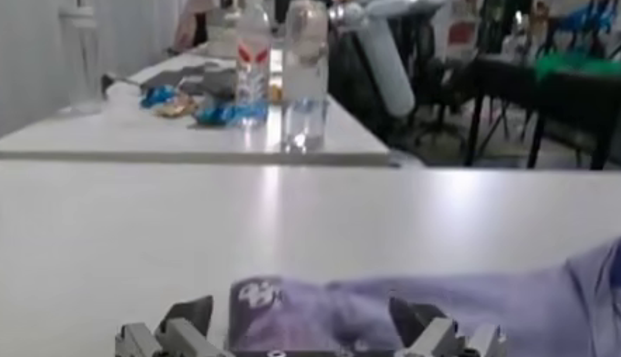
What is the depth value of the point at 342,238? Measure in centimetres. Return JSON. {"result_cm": 42}
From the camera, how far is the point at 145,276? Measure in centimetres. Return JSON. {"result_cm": 34}
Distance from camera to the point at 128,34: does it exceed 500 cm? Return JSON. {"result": false}
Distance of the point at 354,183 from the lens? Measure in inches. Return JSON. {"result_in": 22}
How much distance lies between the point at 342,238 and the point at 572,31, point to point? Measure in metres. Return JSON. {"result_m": 6.93}
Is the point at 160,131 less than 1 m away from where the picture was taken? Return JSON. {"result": true}
